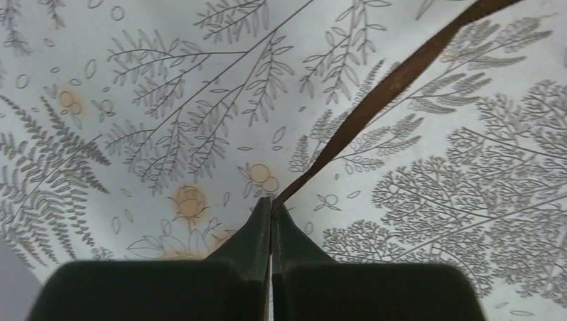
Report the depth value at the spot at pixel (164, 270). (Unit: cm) 3.3 cm, roughly.
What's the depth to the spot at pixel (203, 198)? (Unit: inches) 6.3 in or so.
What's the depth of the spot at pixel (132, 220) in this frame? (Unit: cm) Somewhere near 17.7 cm.
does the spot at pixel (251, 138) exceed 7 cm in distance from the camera Yes.
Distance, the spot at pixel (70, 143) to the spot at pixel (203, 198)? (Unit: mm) Roughly 82 mm in a straight line.
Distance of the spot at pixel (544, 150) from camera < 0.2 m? Yes.
